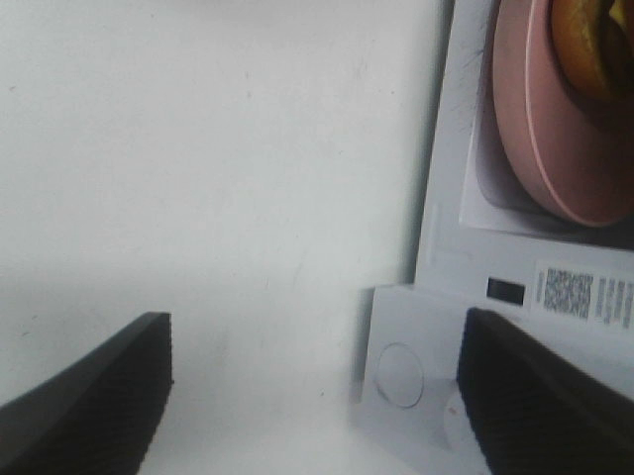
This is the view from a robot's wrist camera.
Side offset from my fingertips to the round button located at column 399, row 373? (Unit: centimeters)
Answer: Around 5.0 centimeters to the right.
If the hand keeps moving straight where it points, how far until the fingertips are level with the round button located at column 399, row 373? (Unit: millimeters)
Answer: 133 millimeters ahead.
